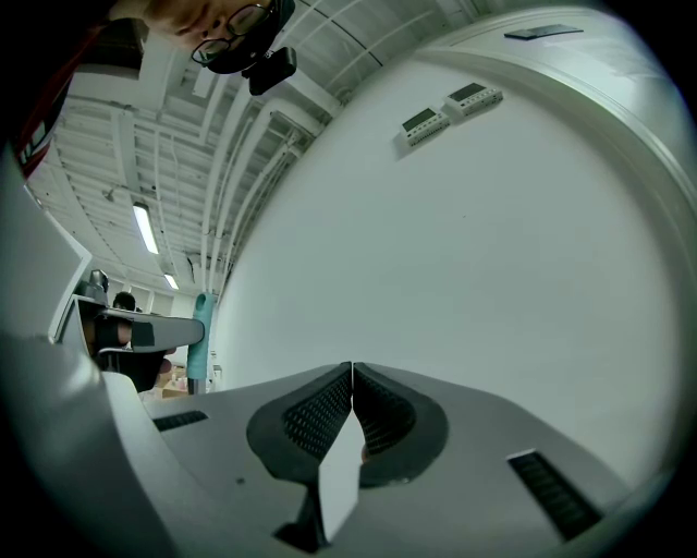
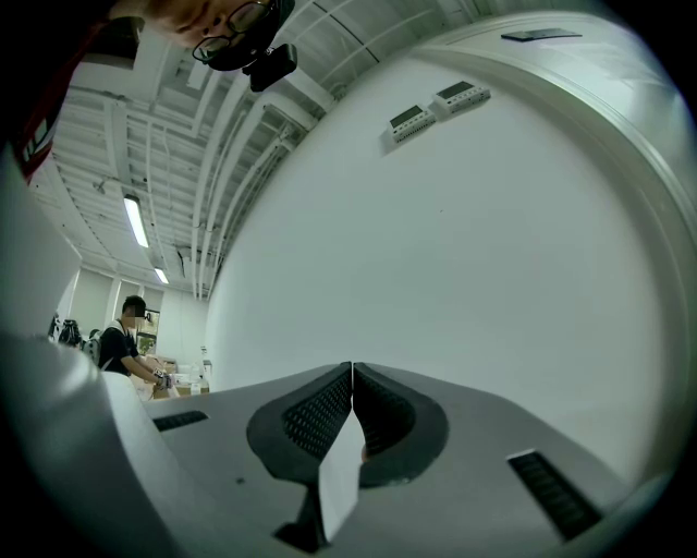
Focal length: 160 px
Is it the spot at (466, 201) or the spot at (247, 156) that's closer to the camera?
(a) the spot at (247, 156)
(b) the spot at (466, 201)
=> b
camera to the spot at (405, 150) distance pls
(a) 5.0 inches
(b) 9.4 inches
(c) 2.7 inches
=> b
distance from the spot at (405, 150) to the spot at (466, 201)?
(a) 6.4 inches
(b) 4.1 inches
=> a
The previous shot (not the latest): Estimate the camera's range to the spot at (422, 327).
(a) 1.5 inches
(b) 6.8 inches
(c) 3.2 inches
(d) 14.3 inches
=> b
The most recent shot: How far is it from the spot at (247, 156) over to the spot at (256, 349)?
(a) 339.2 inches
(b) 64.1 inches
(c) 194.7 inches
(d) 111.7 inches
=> b
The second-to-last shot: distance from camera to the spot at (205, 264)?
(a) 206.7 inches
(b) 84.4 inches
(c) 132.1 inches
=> b
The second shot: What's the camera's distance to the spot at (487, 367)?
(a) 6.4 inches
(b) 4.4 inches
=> b
